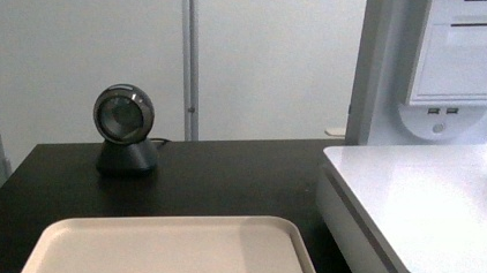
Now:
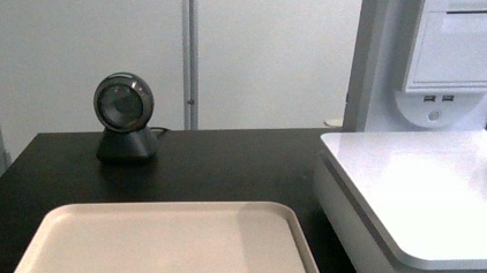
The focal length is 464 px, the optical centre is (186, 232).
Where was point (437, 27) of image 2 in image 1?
[442, 40]
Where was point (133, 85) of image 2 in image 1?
[133, 97]
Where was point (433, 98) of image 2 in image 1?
[437, 111]
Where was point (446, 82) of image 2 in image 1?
[450, 95]
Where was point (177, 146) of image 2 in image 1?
[177, 158]
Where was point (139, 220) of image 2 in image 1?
[139, 235]
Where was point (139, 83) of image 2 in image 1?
[139, 95]
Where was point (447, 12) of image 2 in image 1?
[451, 24]
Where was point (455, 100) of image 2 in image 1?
[459, 113]
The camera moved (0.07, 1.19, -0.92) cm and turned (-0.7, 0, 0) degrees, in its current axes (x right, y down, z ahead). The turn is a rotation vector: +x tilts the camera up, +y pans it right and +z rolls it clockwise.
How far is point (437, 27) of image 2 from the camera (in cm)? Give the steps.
Same point in image 1: (442, 40)
Lens distortion: small
Without the rotation = (442, 40) rotated by (0.7, 0, 0) degrees = (443, 33)
Parallax in x = 443 - 437 = 6 px, too small to triangulate
Depth by eye ~ 54.8 cm
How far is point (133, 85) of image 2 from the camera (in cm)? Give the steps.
Same point in image 1: (133, 97)
Lens distortion: small
Without the rotation = (133, 97) rotated by (0.7, 0, 0) degrees = (133, 91)
Parallax in y = 91 - 85 = 6 px, too small to triangulate
Depth by eye ~ 68.7 cm
